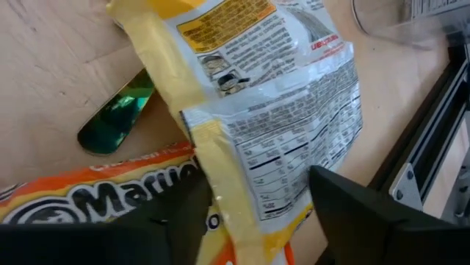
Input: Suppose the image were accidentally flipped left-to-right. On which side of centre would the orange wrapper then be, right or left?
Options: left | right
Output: right
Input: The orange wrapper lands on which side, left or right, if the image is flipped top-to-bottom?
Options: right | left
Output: left
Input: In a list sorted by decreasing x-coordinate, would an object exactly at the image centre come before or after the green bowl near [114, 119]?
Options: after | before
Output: before
